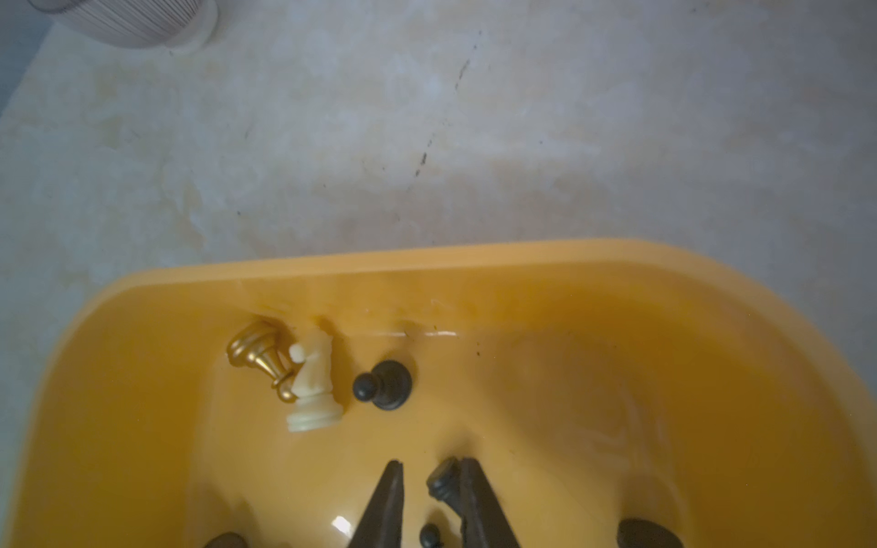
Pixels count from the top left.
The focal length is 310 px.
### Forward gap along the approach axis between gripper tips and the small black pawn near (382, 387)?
0.033 m

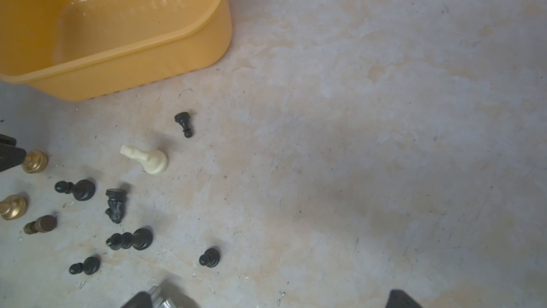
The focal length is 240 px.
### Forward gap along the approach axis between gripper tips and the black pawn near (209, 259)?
0.085 m

